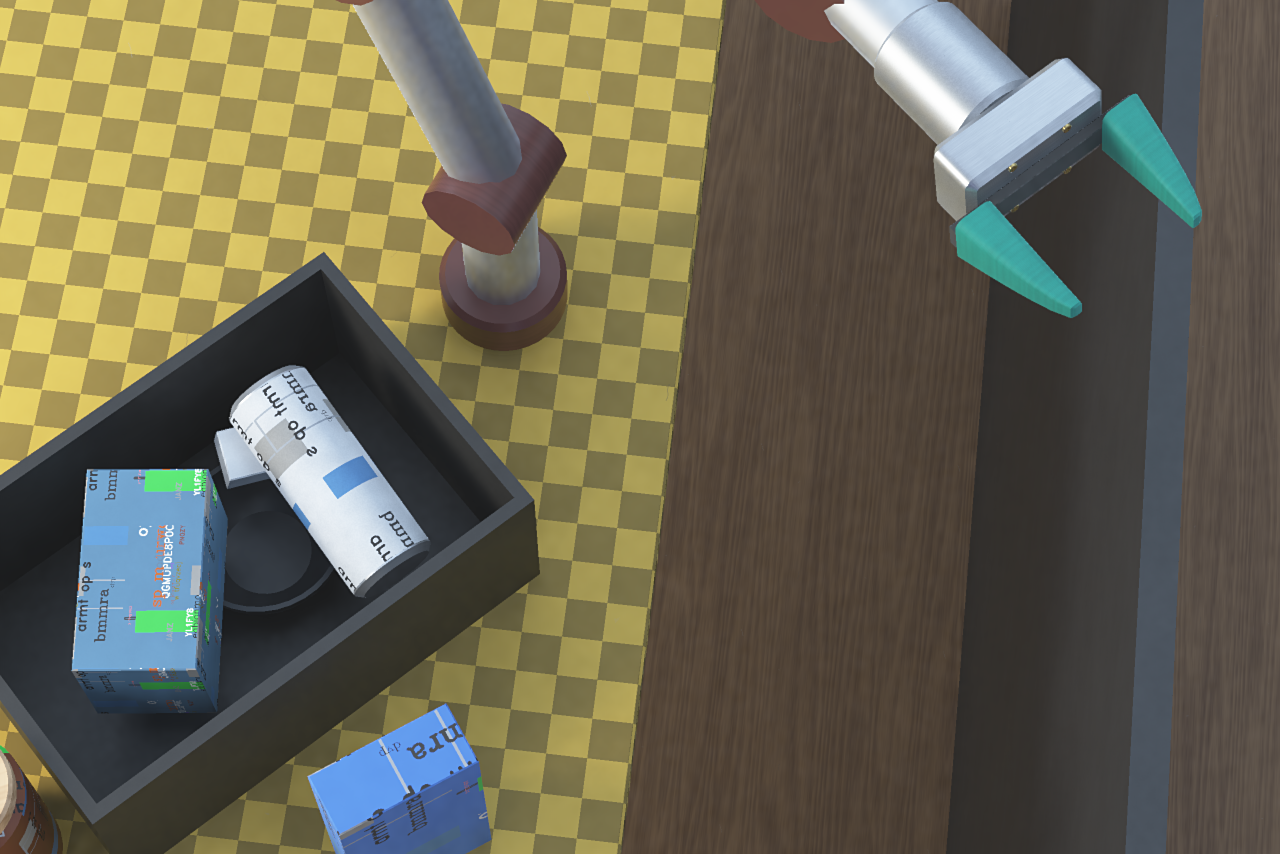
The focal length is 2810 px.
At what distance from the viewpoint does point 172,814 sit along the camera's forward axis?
158.1 cm

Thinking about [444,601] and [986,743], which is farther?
[986,743]

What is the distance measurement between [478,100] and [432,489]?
27.8cm

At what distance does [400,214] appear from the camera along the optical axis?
5.867 feet

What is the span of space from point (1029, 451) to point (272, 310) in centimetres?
70.0

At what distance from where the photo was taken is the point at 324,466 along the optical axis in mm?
1594

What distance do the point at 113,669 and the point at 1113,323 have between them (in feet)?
2.042

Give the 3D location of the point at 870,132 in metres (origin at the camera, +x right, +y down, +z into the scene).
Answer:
(0.225, -0.287, 2.743)

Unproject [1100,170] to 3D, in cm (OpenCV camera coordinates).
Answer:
(30.2, -16.8, 184.7)

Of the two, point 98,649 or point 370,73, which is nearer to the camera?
point 98,649

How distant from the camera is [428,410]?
5.350 feet

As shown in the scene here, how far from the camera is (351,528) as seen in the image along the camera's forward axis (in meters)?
1.587

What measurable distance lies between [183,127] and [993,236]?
656 millimetres

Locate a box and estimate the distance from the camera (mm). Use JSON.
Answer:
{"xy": [150, 591], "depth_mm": 1558}

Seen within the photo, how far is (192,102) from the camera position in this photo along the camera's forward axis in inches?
71.63

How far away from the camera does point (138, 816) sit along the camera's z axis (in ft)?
5.070

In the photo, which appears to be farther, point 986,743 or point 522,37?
point 986,743

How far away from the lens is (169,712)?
63.48 inches
